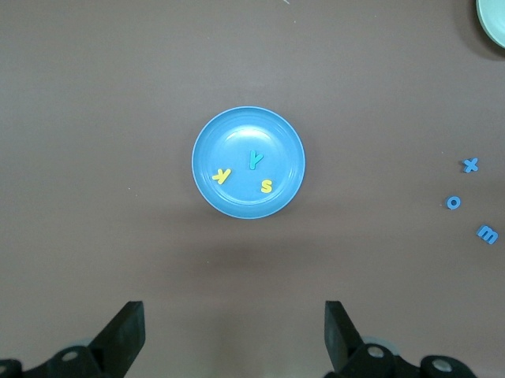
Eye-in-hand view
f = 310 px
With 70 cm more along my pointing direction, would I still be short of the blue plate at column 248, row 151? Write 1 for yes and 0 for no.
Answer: 0
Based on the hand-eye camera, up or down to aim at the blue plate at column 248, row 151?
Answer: Up, in the image.
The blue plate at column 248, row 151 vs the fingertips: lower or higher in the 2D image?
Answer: In the 2D image, the blue plate at column 248, row 151 appears higher than the fingertips.
